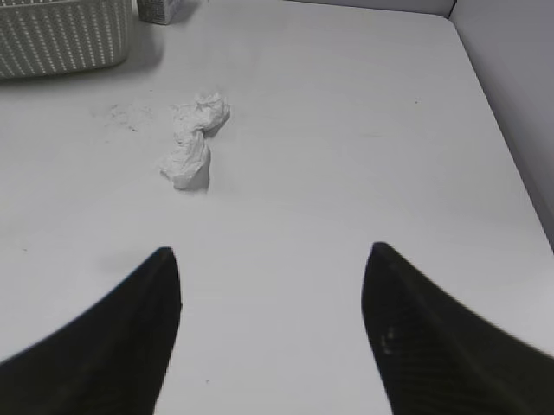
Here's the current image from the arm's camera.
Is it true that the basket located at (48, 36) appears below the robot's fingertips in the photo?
No.
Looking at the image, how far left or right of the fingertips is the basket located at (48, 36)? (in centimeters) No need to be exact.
About 23 cm to the left.
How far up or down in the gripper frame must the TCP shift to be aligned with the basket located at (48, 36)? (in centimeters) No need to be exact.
Move 4 cm up.
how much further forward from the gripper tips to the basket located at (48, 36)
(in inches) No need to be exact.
15 in in the pointing direction.
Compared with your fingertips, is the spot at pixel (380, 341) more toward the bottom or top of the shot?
The spot at pixel (380, 341) is closer to the bottom edge than the fingertips.
